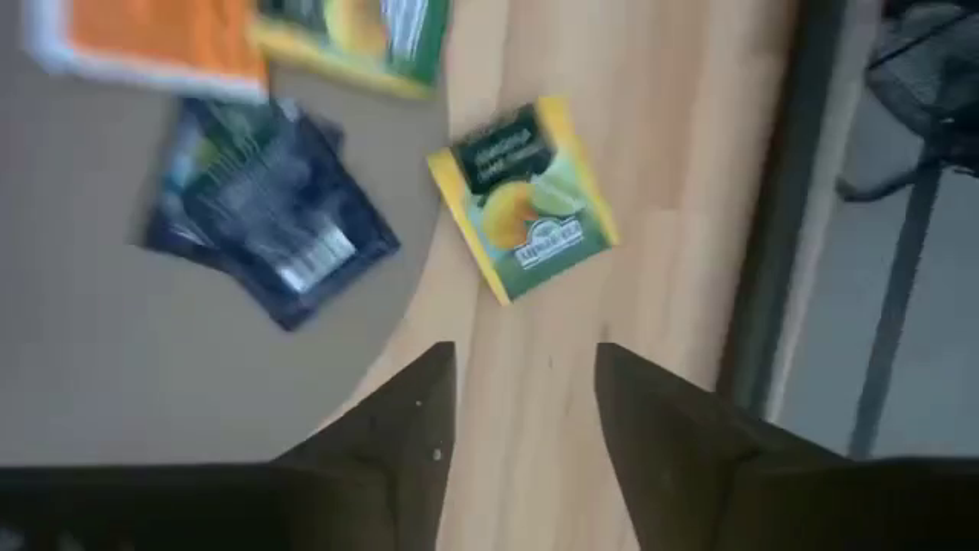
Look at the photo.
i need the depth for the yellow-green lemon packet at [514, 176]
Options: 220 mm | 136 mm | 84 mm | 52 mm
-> 220 mm
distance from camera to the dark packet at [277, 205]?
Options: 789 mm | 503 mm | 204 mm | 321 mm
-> 204 mm
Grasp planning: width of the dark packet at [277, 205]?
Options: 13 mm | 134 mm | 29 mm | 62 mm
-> 62 mm
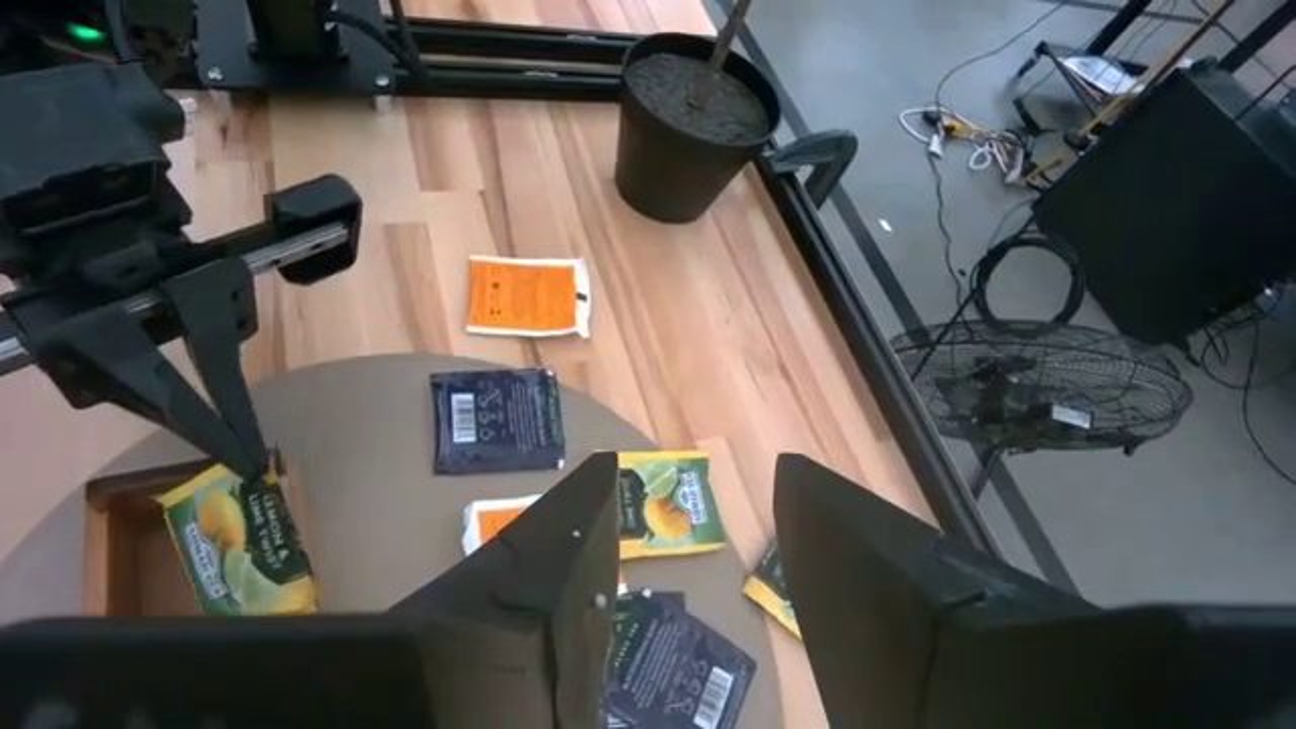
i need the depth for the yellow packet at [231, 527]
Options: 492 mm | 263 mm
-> 263 mm
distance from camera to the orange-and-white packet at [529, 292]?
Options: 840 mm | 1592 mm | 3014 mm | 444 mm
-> 444 mm
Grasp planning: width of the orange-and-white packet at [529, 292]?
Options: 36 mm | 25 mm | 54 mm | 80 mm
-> 80 mm
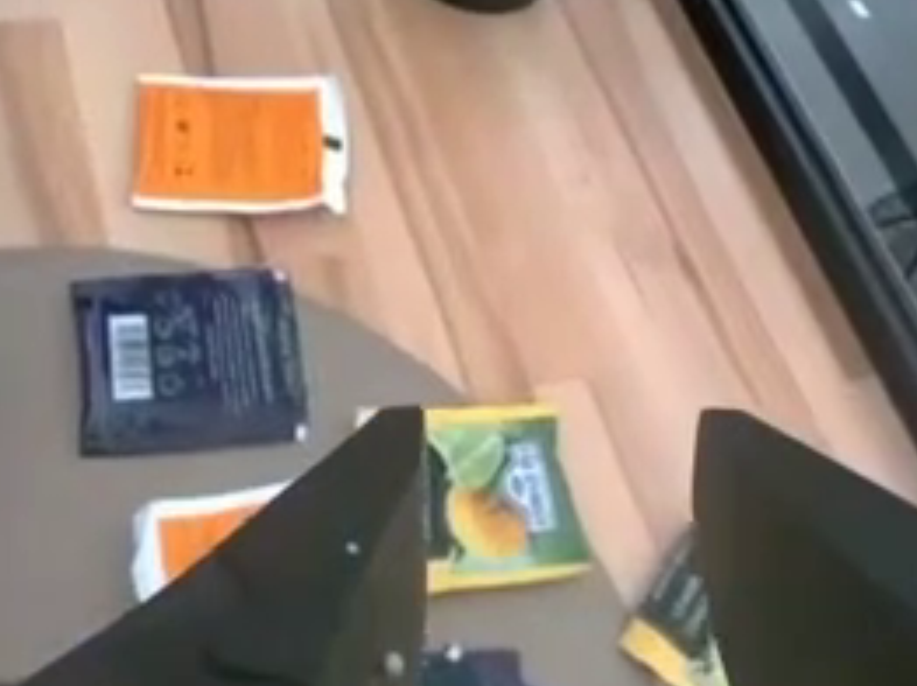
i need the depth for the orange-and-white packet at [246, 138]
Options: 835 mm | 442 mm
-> 442 mm
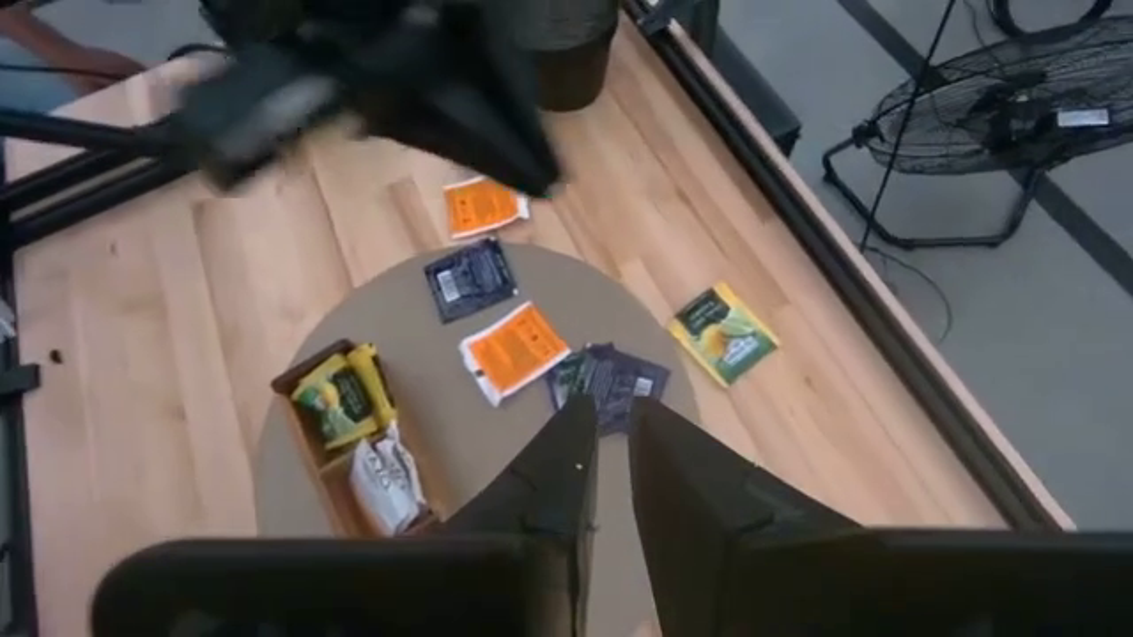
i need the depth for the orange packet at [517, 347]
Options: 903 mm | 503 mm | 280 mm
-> 503 mm
